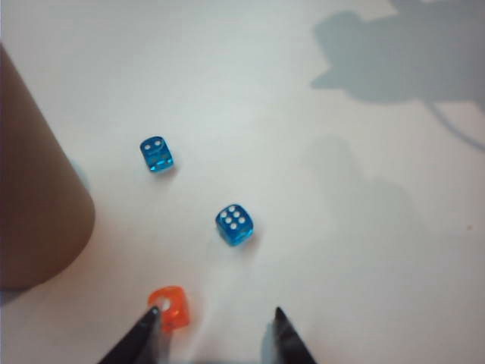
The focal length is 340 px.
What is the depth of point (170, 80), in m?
0.20
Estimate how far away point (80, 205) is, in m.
0.14
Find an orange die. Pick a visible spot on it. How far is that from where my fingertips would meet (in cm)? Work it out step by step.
Where the fingertips would meet: pixel (215, 320), depth: about 9.5 cm
Orange die: pixel (170, 307), depth: about 11.5 cm
Forward = object depth - fingertip depth = 11.5 - 9.5 = 2.0 cm
Right of the fingertips: about -1.7 cm
Down from the fingertips: about 0.4 cm
Straight-line distance = sqrt(forward^2 + right^2 + down^2) = sqrt(2.0^2 + (-1.7)^2 + 0.4^2) = 2.7 cm
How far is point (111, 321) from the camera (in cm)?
12.6
